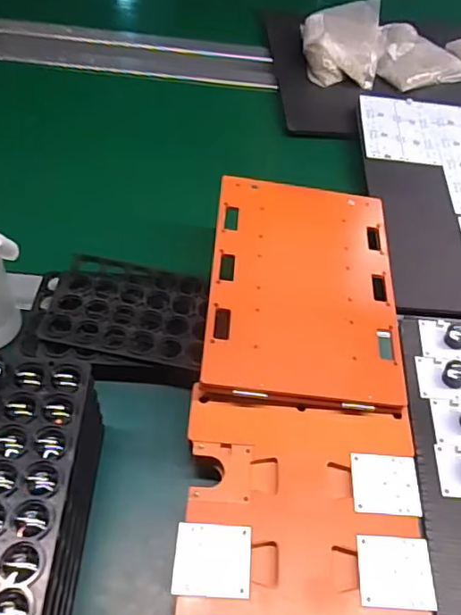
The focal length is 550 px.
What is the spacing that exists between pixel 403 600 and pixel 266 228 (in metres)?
0.319

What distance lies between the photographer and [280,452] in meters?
0.395

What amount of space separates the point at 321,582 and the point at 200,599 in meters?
0.077

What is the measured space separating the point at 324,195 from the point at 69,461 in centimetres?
35.2

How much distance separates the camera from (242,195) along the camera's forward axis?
0.527 m

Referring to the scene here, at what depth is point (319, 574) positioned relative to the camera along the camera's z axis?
1.123 feet

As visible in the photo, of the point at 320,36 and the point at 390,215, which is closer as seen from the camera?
the point at 390,215

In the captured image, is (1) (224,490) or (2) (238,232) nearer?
(1) (224,490)

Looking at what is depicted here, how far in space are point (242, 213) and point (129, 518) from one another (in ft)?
0.925

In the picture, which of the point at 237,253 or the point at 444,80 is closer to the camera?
the point at 237,253

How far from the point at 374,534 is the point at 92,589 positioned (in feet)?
0.627

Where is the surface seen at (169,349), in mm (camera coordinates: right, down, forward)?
(-50, 35, 454)

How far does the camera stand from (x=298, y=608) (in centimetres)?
32.8

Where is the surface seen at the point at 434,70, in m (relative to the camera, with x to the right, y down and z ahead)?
(0.298, -0.344, 0.809)

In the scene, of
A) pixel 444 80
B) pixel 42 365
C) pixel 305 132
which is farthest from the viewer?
pixel 444 80

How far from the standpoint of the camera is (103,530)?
1.257ft

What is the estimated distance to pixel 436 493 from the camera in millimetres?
409

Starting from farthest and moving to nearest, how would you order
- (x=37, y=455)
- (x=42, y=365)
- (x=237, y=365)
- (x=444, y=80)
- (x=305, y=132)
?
(x=444, y=80) → (x=305, y=132) → (x=237, y=365) → (x=42, y=365) → (x=37, y=455)

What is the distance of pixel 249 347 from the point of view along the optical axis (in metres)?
0.427

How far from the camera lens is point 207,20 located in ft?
4.860

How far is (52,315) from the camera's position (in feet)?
1.532

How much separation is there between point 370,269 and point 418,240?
132 millimetres

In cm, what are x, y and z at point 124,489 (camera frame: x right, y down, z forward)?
(-7.8, 13.5, 40.3)
